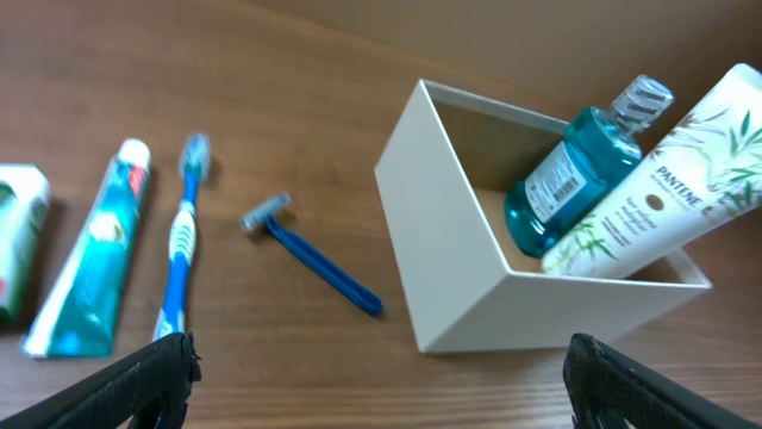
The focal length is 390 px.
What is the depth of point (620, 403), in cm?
7.4
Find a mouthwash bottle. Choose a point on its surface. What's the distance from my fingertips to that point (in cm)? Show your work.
Where the fingertips would meet: at (378, 352), depth ≈ 9.5 cm
Mouthwash bottle: at (593, 159), depth ≈ 31.4 cm
Forward = object depth − fingertip depth = 31.4 − 9.5 = 21.9 cm
Right of the fingertips ≈ 17.4 cm
Down from the fingertips ≈ -8.0 cm
Straight-line distance = √(forward² + right² + down²) = √(21.9² + 17.4² + (-8.0)²) = 29.1 cm
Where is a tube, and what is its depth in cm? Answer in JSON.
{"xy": [692, 188], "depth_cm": 24.2}
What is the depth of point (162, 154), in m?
0.294
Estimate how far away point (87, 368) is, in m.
0.189
